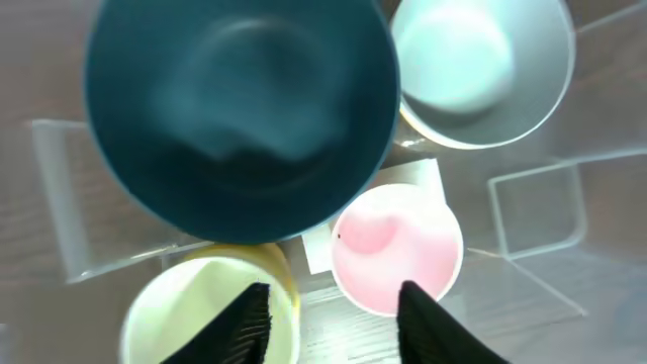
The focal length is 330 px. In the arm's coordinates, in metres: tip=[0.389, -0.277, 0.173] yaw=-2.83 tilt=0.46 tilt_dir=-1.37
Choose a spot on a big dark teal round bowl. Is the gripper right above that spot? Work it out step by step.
Big dark teal round bowl: at (244, 112)
Where the gripper would land: (312, 222)
Gap right in the image ~ -0.050 m
Gap up in the image ~ 0.082 m
Image right, in the arm's axes = (cos(yaw), sin(yaw)) = (cos(-2.83), sin(-2.83)) = (-0.952, -0.307)
Image up, in the arm's axes = (-sin(yaw), cos(yaw)) = (0.307, -0.952)
Move = gap right * image right + gap up * image up = -0.050 * (-0.952, -0.307) + 0.082 * (0.307, -0.952) = (0.073, -0.063) m
New position = tip + move = (0.389, -0.277) + (0.073, -0.063) = (0.462, -0.340) m
Length of the move = sqrt(0.073**2 + (-0.063)**2) = 0.096 m
Lined up (within 0.02 m)? 0.096 >= 0.02, so no
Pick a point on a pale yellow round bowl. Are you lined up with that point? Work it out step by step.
Pale yellow round bowl: at (193, 304)
Where the gripper would land: (312, 222)
Gap right in the image ~ -0.073 m
Gap up in the image ~ -0.043 m
Image right, in the arm's axes = (cos(yaw), sin(yaw)) = (cos(-2.83), sin(-2.83)) = (-0.952, -0.307)
Image up, in the arm's axes = (-sin(yaw), cos(yaw)) = (0.307, -0.952)
Move = gap right * image right + gap up * image up = -0.073 * (-0.952, -0.307) + (-0.043) * (0.307, -0.952) = (0.056, 0.063) m
New position = tip + move = (0.389, -0.277) + (0.056, 0.063) = (0.445, -0.214) m
Length of the move = sqrt(0.056**2 + 0.063**2) = 0.084 m
Lined up (within 0.02 m)? 0.084 >= 0.02, so no
